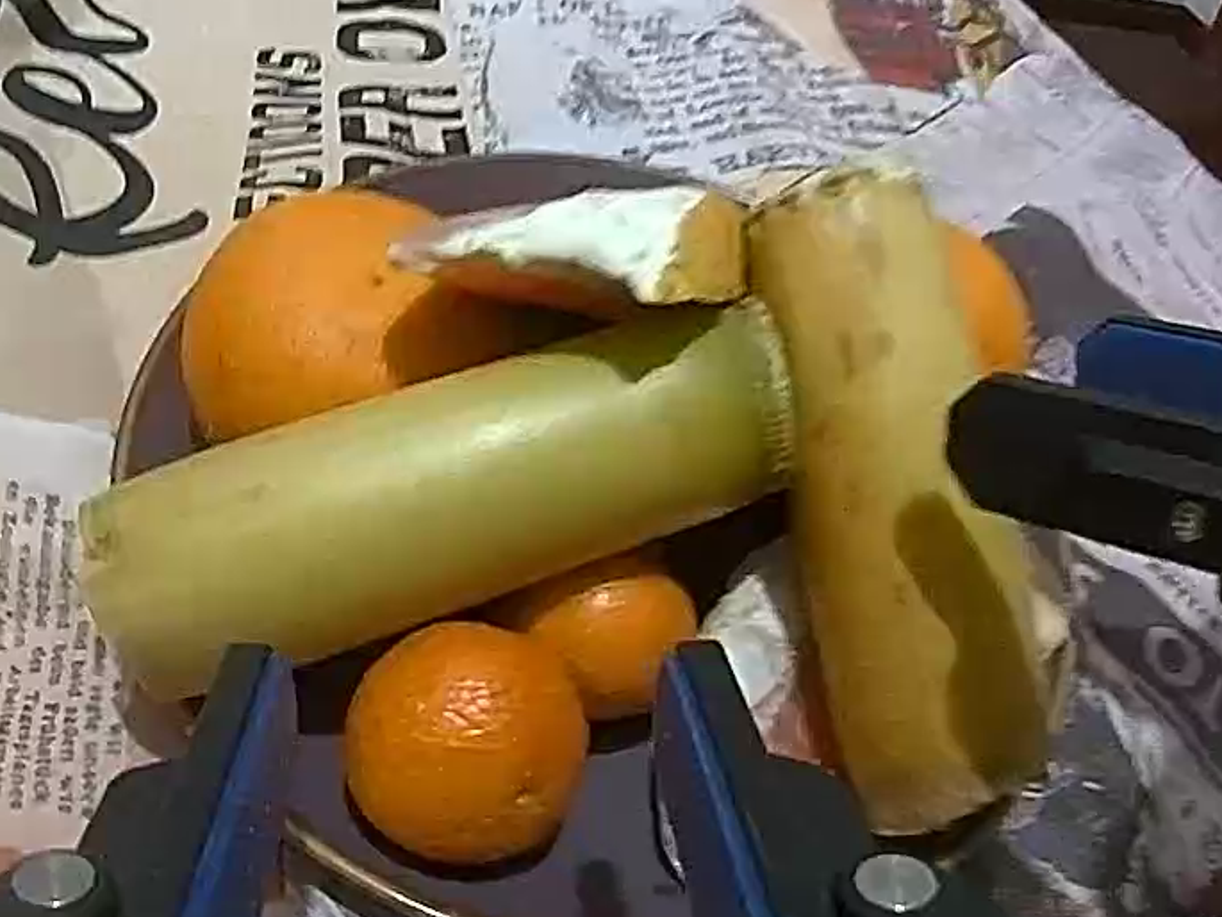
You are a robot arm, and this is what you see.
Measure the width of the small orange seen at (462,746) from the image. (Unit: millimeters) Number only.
35

